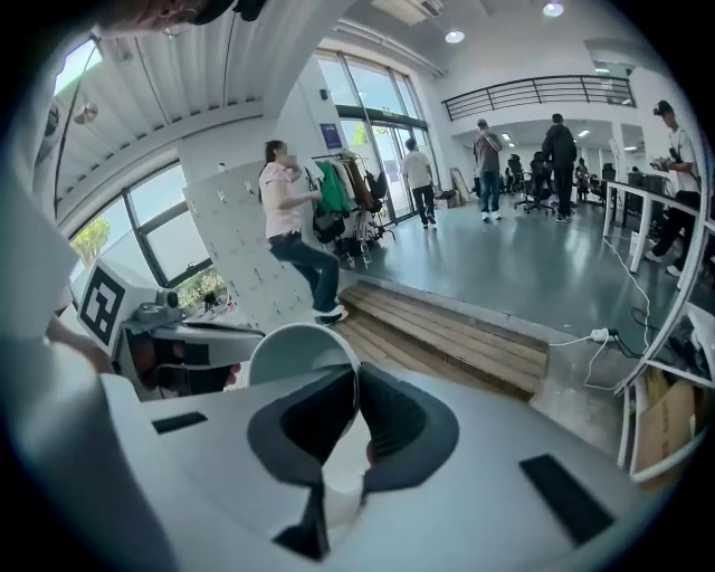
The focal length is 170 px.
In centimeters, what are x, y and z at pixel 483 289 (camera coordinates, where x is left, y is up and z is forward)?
(-92.6, -5.5, 107.4)

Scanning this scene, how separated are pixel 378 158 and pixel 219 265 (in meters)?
3.465

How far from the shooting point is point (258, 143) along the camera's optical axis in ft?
5.339

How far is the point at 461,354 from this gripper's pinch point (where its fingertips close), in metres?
1.005

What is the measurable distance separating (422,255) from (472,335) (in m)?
1.190

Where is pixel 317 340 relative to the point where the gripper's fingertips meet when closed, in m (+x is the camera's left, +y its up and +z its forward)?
(0.022, 0.010, 0.013)

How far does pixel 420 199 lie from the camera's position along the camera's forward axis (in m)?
2.727

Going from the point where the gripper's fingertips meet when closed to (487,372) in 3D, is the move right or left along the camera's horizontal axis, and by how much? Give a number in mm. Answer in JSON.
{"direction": "right", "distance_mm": 685}

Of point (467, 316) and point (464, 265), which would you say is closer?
point (467, 316)

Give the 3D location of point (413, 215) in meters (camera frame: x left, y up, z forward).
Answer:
(-1.465, 1.744, 4.076)

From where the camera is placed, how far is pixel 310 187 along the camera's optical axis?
2.120 metres

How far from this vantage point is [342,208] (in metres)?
2.156

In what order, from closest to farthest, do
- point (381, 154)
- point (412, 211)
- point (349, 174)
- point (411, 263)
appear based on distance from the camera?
point (411, 263)
point (349, 174)
point (381, 154)
point (412, 211)

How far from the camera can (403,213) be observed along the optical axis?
12.732ft

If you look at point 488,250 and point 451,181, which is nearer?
point 488,250

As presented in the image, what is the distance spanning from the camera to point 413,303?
4.435 ft

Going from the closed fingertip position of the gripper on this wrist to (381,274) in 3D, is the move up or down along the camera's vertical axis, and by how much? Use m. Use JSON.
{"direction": "up", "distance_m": 0.140}

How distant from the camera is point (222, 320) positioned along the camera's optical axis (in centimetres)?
183.5

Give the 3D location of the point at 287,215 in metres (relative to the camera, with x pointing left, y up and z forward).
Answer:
(0.520, 0.504, 1.162)

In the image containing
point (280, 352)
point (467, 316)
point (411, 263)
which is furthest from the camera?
point (411, 263)

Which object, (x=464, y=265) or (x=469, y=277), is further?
(x=464, y=265)

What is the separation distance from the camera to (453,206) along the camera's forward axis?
427.0 centimetres

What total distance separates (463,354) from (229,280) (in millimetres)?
2112

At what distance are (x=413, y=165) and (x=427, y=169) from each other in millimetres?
243

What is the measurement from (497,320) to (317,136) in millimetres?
3068

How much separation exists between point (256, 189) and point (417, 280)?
6.106 ft

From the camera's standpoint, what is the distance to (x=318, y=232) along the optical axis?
7.272 ft
